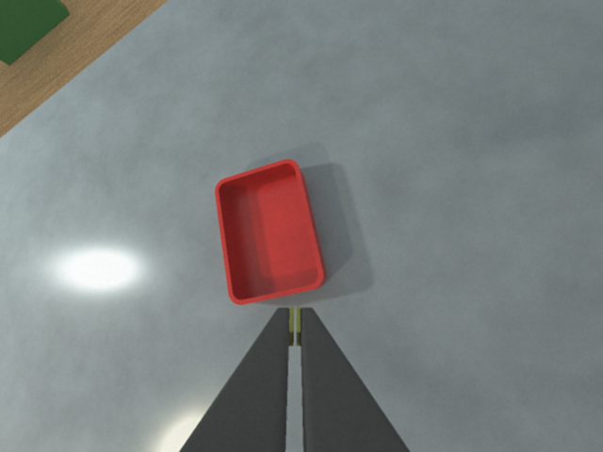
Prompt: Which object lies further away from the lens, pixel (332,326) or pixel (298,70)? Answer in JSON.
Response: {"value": "pixel (298,70)"}

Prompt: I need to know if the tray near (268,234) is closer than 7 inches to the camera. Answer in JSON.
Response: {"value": false}

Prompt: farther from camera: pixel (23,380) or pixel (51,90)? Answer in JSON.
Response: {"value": "pixel (51,90)"}

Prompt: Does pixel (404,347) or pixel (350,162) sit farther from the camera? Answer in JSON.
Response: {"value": "pixel (350,162)"}

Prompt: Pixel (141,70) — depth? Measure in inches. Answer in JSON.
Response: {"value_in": 12.6}

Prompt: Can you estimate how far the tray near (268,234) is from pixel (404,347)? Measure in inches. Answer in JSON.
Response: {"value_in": 5.6}

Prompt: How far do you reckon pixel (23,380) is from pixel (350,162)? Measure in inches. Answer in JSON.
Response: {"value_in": 15.8}

